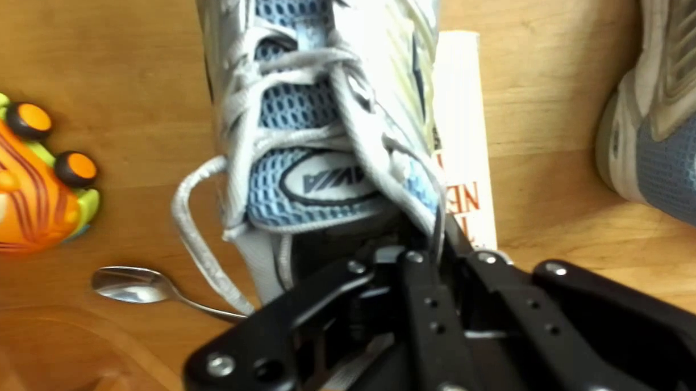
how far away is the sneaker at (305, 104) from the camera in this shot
~13.6 centimeters

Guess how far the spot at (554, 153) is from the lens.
~31.6 centimeters

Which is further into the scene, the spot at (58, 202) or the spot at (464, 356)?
the spot at (58, 202)

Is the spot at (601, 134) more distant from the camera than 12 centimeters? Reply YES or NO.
YES

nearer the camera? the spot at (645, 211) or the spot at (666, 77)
the spot at (666, 77)

